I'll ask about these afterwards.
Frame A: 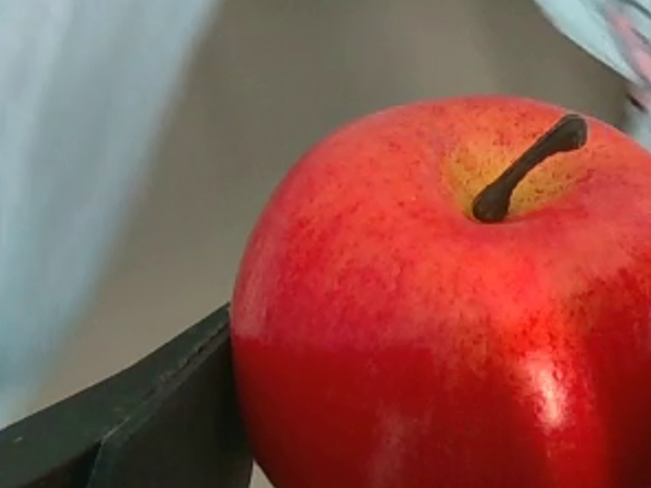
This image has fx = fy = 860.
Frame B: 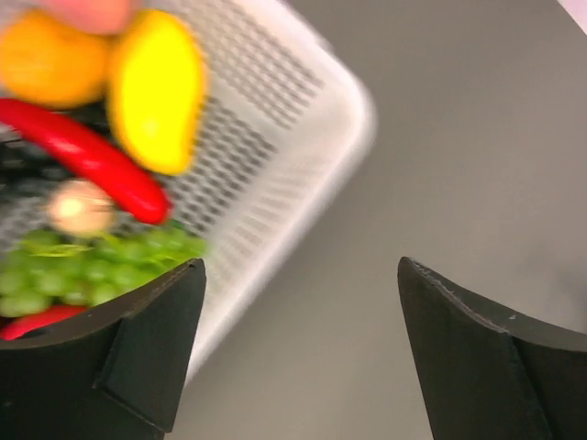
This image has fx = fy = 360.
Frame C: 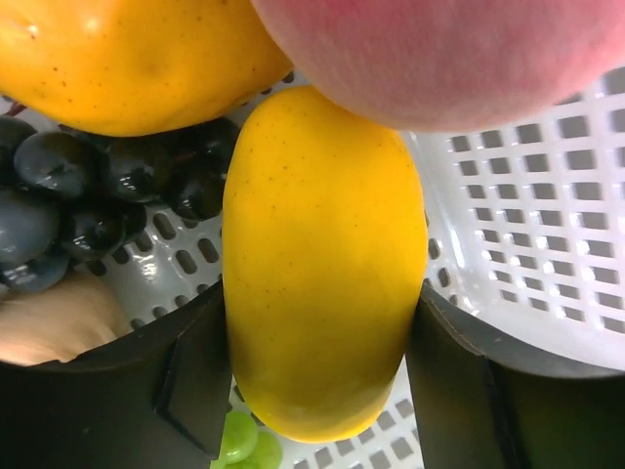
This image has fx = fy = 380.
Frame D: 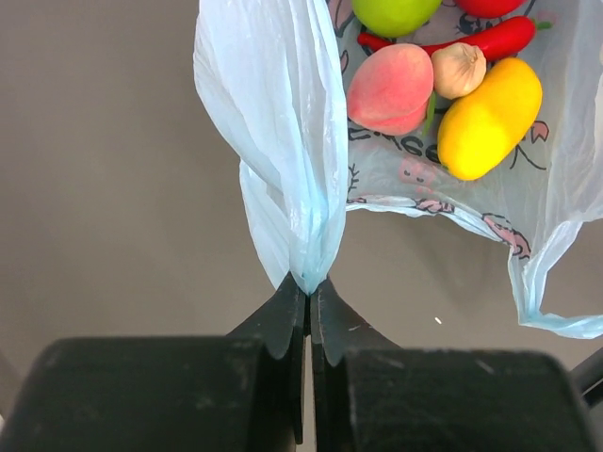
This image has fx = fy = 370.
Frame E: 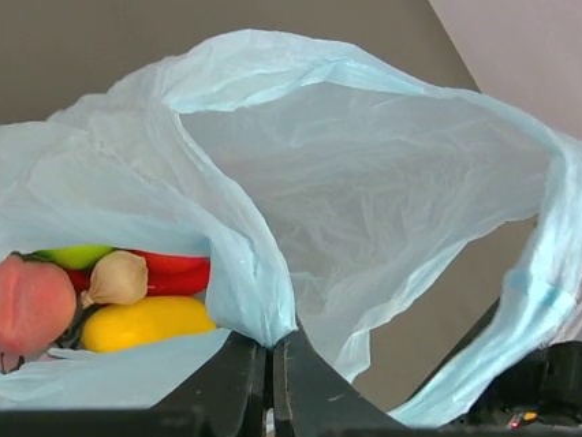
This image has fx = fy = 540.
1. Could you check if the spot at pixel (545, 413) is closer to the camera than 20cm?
No.
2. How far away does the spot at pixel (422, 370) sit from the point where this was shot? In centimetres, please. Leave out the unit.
62.9
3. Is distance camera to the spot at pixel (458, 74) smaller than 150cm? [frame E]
Yes.
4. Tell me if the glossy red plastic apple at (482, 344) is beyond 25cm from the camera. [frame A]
No.
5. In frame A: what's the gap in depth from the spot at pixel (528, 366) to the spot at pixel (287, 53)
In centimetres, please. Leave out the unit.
14.9
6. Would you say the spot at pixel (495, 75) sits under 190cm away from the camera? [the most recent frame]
Yes.
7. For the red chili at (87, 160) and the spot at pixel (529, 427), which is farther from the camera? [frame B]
red chili at (87, 160)
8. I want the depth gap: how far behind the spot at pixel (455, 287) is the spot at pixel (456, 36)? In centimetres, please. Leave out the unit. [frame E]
13.9
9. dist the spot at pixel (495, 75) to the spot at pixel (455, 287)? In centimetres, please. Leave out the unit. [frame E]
34.4
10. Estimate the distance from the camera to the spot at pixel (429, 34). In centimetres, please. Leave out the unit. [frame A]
26.0
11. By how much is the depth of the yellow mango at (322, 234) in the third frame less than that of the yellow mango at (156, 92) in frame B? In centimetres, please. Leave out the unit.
15.8
